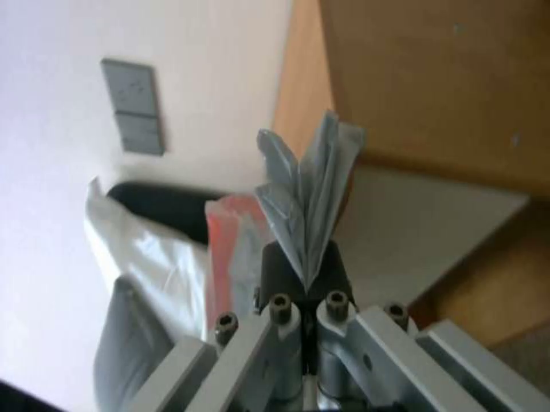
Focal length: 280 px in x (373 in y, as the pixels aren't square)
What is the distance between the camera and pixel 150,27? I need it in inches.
18.1 in.
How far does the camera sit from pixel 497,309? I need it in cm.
43.9 cm.
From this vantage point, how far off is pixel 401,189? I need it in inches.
7.8 in.
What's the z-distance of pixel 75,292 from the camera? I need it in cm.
107.6 cm.
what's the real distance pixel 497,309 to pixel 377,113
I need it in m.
0.409 m.
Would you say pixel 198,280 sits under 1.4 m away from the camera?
Yes.
